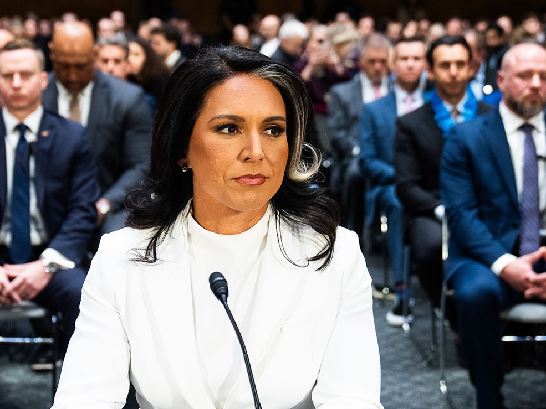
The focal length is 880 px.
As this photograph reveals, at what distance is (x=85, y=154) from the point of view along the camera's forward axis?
3.59 metres

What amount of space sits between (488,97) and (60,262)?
2.55m

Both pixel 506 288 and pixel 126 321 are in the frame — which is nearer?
pixel 126 321

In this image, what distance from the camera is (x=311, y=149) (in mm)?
1820

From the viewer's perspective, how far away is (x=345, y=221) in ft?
19.4

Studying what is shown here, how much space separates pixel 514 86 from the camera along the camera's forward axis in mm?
3612

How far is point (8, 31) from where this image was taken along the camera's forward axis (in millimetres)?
5643

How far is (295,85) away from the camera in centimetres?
171

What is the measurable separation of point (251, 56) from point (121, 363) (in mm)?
629

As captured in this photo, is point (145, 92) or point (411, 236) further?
point (145, 92)

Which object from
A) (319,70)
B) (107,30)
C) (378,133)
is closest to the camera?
(378,133)

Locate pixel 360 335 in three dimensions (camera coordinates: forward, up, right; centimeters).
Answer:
(166, -25, 16)

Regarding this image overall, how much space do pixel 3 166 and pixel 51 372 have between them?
3.44ft

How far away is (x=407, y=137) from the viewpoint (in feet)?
14.1

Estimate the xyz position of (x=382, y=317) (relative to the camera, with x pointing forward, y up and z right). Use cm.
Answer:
(485, -62, 60)

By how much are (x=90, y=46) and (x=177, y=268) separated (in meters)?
2.90

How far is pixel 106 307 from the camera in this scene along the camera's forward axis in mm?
1629

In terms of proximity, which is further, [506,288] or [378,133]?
[378,133]

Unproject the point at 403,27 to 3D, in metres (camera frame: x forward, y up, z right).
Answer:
(10.67, 2.10, 1.55)

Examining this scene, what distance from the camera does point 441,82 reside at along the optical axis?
4.47 m

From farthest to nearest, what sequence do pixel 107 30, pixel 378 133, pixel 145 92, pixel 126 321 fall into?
pixel 107 30
pixel 145 92
pixel 378 133
pixel 126 321

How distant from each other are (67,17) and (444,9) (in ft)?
23.2

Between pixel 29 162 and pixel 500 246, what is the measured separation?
188 cm
